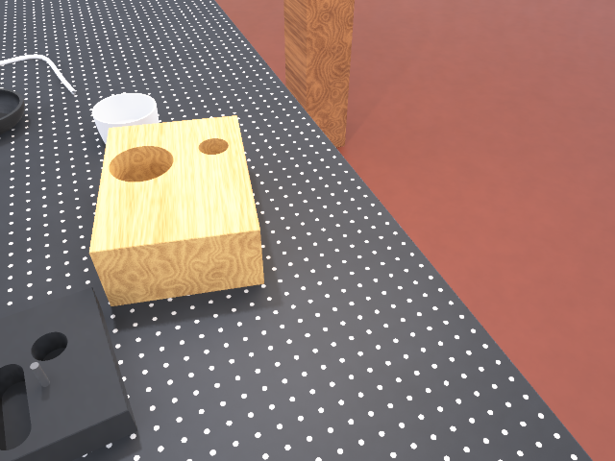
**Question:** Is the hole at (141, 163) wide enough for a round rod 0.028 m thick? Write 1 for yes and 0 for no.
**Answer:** 1

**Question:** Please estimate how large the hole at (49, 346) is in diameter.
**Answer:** approx. 0.022 m

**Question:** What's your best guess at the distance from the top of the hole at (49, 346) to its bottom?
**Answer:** approx. 0.018 m

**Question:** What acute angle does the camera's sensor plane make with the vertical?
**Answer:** approx. 43 deg

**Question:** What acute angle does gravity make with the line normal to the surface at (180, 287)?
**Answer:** approx. 90 deg

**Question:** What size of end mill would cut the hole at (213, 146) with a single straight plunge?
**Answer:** approx. 0.025 m

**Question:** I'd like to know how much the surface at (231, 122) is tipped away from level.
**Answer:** approx. 0 deg

